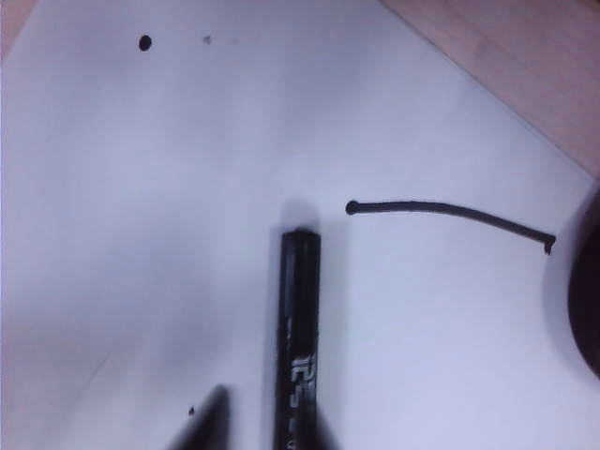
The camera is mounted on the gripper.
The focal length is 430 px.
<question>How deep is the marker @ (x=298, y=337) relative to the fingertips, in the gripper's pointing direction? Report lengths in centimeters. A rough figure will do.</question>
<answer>5</answer>
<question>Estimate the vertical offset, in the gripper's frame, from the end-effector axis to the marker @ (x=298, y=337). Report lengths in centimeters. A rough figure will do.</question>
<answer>4 down</answer>
